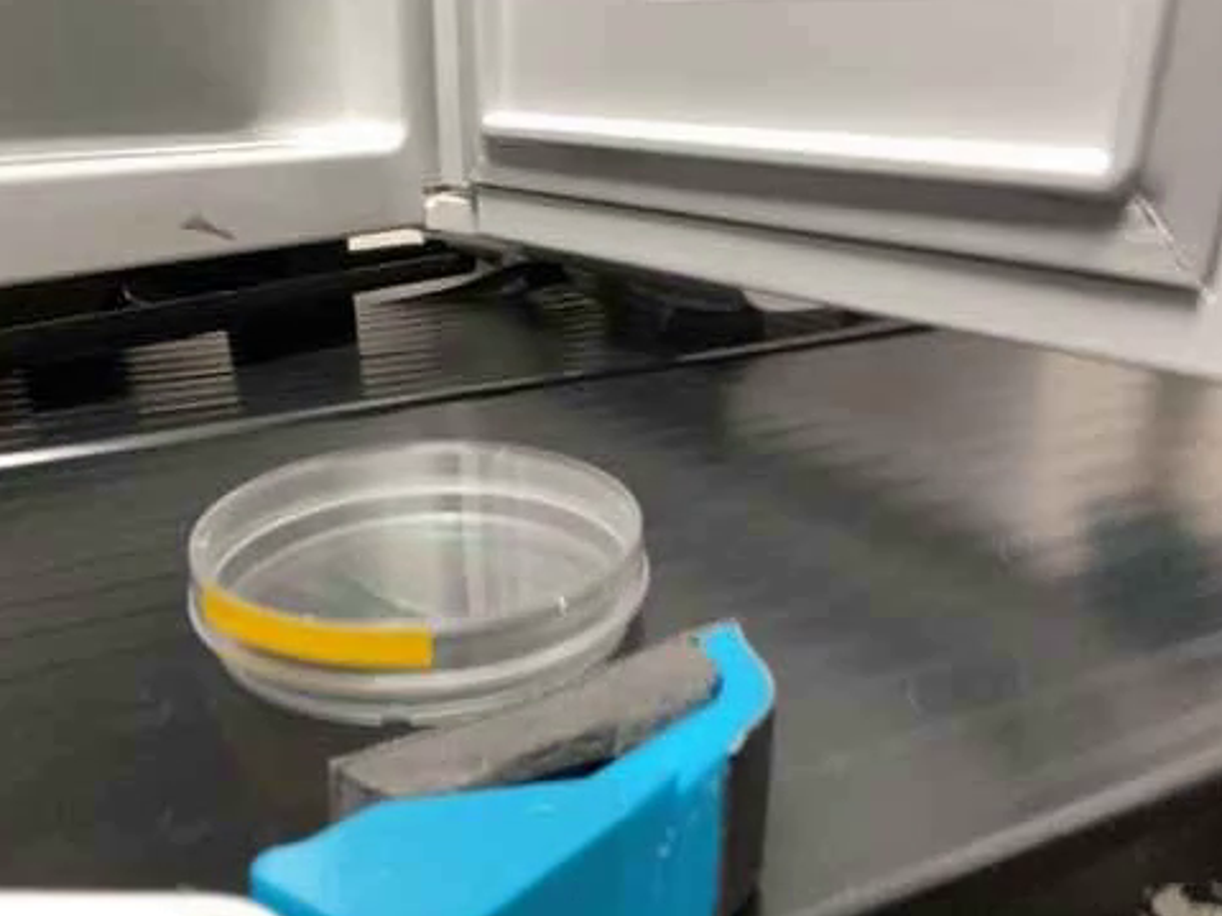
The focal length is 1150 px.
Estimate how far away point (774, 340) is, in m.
0.46
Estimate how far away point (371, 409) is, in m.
0.39
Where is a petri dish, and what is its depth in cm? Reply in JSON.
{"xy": [417, 580], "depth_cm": 25.0}
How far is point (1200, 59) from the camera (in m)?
0.25
